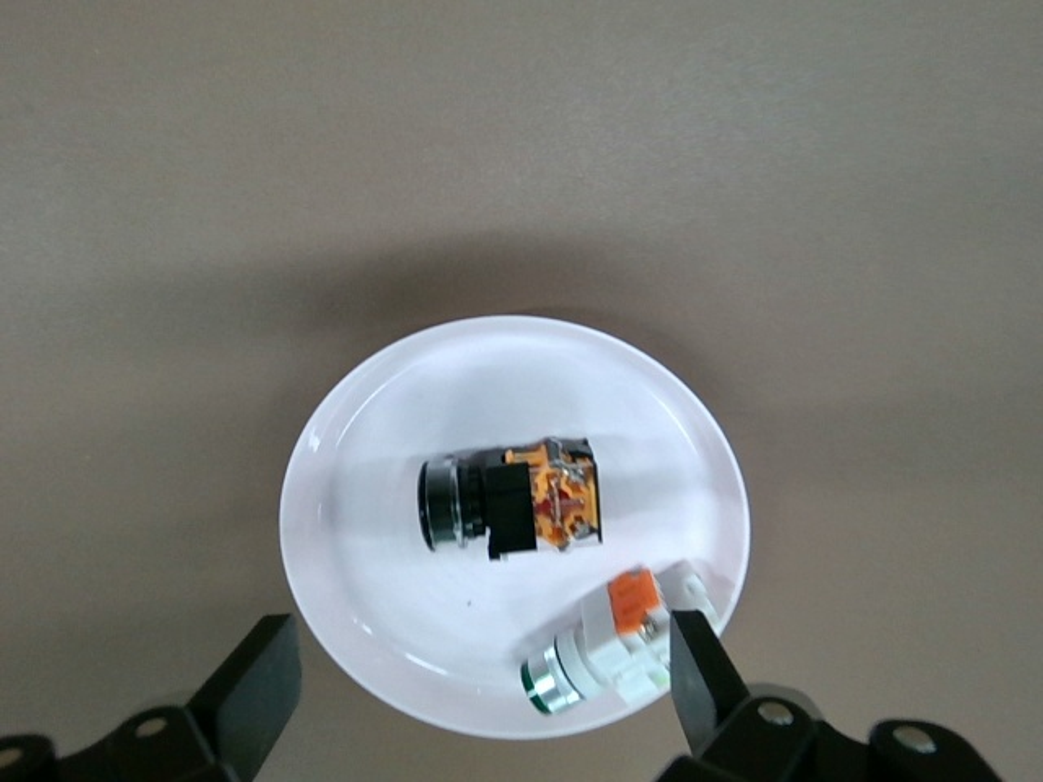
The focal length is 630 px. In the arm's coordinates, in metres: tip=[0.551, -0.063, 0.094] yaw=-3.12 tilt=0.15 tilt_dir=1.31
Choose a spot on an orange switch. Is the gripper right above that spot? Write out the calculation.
Orange switch: at (510, 500)
Where the gripper would land: (501, 509)
Error right in the picture ≈ 0.004 m
Error up in the picture ≈ 0.003 m
Picture right, in the arm's axes = (cos(yaw), sin(yaw)) = (cos(-3.12), sin(-3.12)) = (-1.000, -0.022)
Picture up, in the arm's axes = (-sin(yaw), cos(yaw)) = (0.022, -1.000)
Move = error right × picture right + error up × picture up = 0.004 × (-1.000, -0.022) + 0.003 × (0.022, -1.000) = (-0.004, -0.003) m
Target = tip + move = (0.551, -0.063) + (-0.004, -0.003) = (0.547, -0.066) m
Distance to move = √((-0.004)² + (-0.003)²) = 0.005 m
Lined up (within 0.02 m)? 0.005 < 0.02, so yes
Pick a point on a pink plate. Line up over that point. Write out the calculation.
Pink plate: at (375, 440)
Where the gripper would land: (501, 509)
Error right in the picture ≈ -0.052 m
Error up in the picture ≈ 0.016 m
Picture right, in the arm's axes = (cos(yaw), sin(yaw)) = (cos(-3.12), sin(-3.12)) = (-1.000, -0.022)
Picture up, in the arm's axes = (-sin(yaw), cos(yaw)) = (0.022, -1.000)
Move = error right × picture right + error up × picture up = -0.052 × (-1.000, -0.022) + 0.016 × (0.022, -1.000) = (0.052, -0.015) m
Target = tip + move = (0.551, -0.063) + (0.052, -0.015) = (0.603, -0.078) m
Distance to move = √(0.052² + (-0.015)²) = 0.054 m
Already lined up (within 0.02 m)? 0.054 ≥ 0.02, so no
